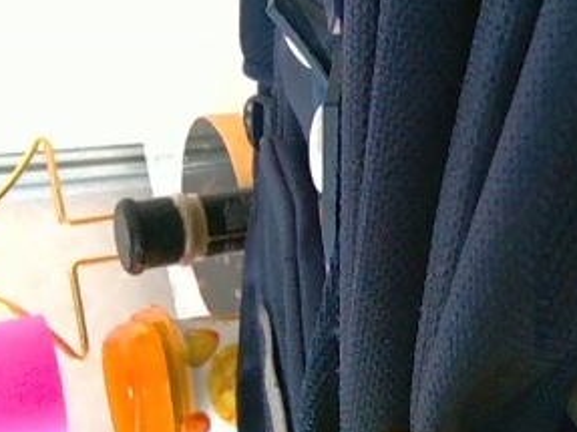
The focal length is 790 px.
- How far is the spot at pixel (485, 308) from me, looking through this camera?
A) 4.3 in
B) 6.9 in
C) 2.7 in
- C) 2.7 in
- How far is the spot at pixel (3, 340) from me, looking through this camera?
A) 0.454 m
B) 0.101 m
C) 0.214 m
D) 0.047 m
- A) 0.454 m
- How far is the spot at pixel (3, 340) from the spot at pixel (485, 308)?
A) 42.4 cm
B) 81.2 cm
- A) 42.4 cm
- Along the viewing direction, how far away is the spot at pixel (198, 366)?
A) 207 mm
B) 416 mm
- B) 416 mm
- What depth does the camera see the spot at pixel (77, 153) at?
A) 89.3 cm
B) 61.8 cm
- A) 89.3 cm
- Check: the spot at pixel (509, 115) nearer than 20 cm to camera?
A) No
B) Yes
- B) Yes
